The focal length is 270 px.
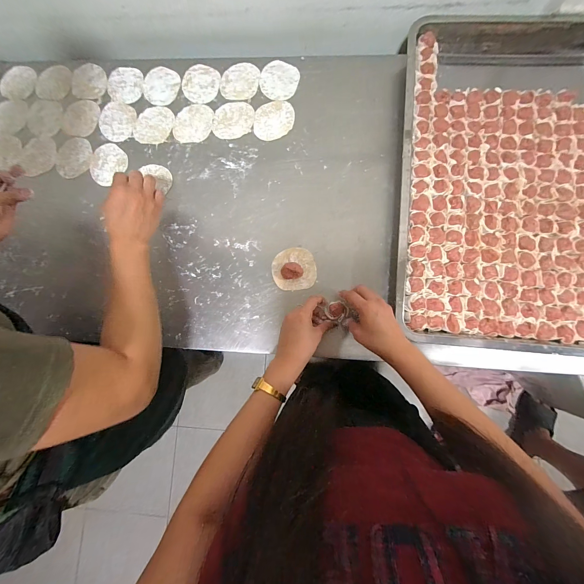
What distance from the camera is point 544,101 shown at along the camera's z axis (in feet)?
1.577

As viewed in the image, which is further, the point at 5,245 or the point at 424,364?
the point at 5,245

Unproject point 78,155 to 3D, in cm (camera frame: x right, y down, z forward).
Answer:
(-44.1, -28.3, 56.2)

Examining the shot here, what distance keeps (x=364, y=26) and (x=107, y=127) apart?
0.575m

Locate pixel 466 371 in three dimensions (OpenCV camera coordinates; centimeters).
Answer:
(75.7, 34.6, 117.7)

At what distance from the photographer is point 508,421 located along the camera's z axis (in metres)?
1.147

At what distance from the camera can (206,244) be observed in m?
0.530

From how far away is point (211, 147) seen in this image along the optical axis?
550mm

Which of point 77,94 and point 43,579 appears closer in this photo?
point 77,94

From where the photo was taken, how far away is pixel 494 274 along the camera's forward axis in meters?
0.452

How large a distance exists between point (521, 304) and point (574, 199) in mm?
205

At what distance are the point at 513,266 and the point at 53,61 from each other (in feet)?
3.412

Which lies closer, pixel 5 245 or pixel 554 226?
pixel 554 226

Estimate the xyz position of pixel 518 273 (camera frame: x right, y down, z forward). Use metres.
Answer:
(0.374, -0.030, 0.449)

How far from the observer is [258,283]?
51.2cm

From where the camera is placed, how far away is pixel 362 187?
52.0cm

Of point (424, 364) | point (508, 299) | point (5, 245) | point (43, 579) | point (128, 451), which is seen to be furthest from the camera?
point (43, 579)

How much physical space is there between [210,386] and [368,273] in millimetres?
1067

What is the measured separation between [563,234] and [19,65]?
1.146m

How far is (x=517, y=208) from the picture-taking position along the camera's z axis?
46.5 centimetres

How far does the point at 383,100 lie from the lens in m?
0.538

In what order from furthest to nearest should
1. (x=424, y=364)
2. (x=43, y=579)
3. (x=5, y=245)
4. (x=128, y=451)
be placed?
(x=43, y=579)
(x=5, y=245)
(x=128, y=451)
(x=424, y=364)

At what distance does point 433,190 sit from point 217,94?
0.471 m
